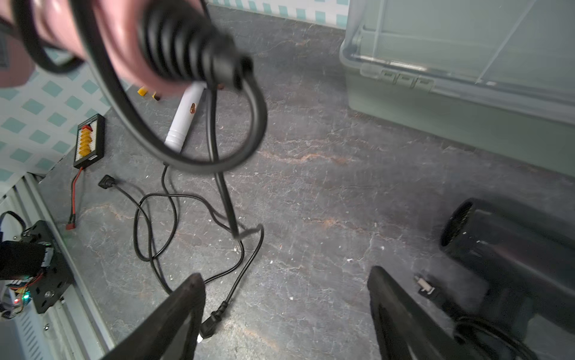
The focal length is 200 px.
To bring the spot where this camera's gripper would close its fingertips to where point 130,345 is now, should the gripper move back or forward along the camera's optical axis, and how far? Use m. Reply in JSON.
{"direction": "back", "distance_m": 0.042}

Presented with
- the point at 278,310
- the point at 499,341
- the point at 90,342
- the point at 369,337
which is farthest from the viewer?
the point at 90,342

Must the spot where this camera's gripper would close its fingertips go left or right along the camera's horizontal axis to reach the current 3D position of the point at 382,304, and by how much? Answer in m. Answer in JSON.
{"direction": "right", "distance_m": 0.039}

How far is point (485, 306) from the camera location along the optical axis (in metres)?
0.208

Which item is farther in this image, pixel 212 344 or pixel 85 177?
pixel 85 177

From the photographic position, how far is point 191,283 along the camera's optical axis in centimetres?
8.3

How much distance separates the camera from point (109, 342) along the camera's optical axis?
0.320 m

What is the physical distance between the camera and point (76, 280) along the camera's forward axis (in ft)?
1.246

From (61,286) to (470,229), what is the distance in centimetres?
64.2

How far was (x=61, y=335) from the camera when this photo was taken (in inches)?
13.52

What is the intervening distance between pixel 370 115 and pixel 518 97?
0.567ft

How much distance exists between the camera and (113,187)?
1.477 ft

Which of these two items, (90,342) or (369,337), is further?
(90,342)

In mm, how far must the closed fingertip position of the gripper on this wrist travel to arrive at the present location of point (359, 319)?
220

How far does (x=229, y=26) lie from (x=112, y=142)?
17.18 inches

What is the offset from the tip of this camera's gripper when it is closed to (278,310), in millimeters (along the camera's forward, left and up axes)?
(184, 7, -125)

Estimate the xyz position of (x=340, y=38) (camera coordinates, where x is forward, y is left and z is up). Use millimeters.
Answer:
(455, -131, 285)

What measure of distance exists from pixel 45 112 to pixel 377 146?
829 millimetres

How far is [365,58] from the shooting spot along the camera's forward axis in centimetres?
26.3

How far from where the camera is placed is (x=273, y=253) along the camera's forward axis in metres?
0.310

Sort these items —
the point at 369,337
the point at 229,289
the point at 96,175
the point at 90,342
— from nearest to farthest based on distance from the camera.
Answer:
the point at 369,337 < the point at 229,289 < the point at 90,342 < the point at 96,175

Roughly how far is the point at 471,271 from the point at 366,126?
23.5 centimetres

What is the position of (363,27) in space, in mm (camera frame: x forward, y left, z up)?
(245, -98, 166)

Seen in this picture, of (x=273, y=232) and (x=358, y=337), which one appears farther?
(x=273, y=232)

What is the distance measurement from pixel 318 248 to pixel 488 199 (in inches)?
9.25

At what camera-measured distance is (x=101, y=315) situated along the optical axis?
0.341m

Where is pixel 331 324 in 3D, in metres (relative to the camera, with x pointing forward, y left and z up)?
(0.258, -0.063, -0.180)
